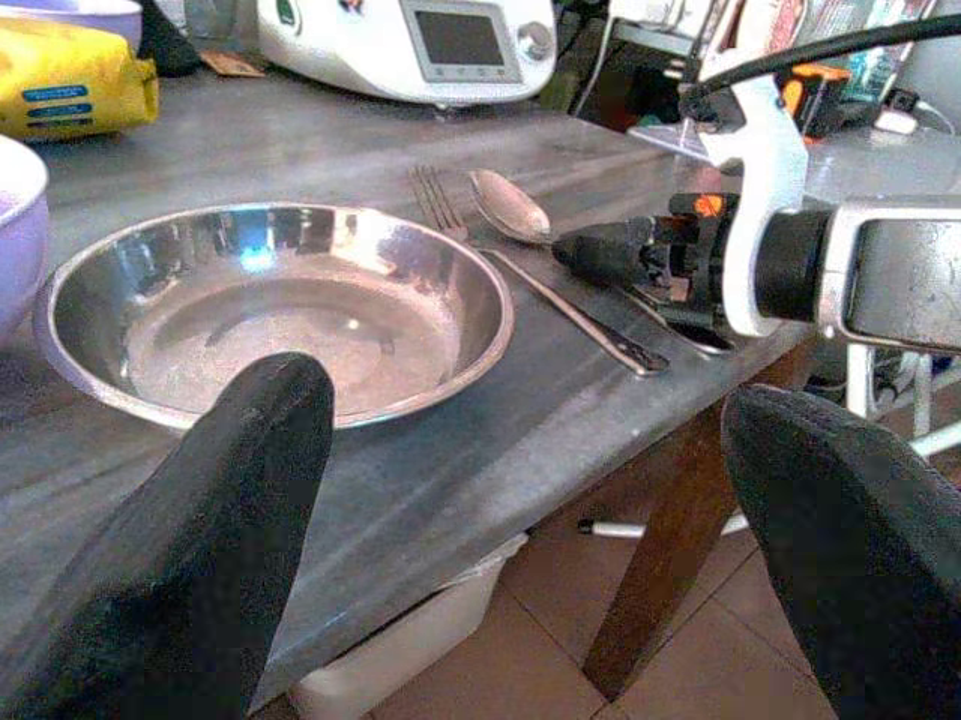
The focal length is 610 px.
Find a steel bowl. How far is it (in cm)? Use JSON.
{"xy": [286, 306], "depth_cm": 25.3}
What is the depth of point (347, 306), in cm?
26.1
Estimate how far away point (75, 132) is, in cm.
36.5
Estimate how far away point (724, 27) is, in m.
0.715
